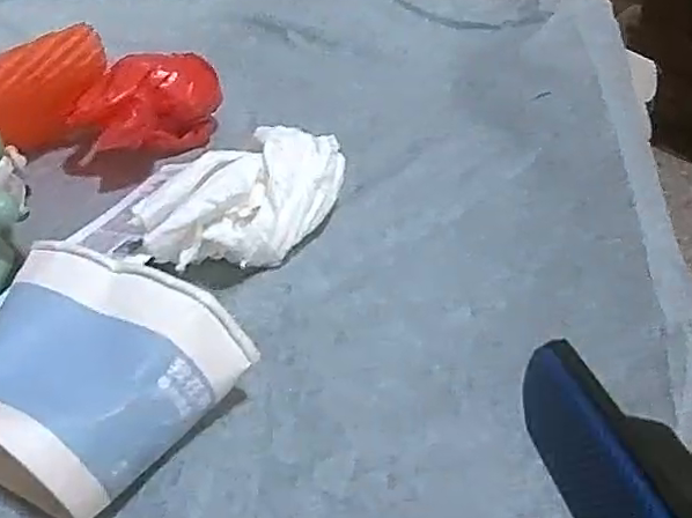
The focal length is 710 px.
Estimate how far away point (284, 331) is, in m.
0.252
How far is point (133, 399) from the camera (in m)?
0.182
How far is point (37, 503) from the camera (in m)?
0.188
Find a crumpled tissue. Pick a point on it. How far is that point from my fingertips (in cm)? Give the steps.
Where the fingertips would meet: at (255, 356), depth ≈ 12.9 cm
Crumpled tissue: at (259, 198), depth ≈ 27.0 cm
Forward = object depth - fingertip depth = 27.0 - 12.9 = 14.1 cm
Right of the fingertips ≈ 0.3 cm
Down from the fingertips ≈ -2.2 cm
Distance = √(forward² + right² + down²) = √(14.1² + 0.3² + (-2.2)²) = 14.3 cm
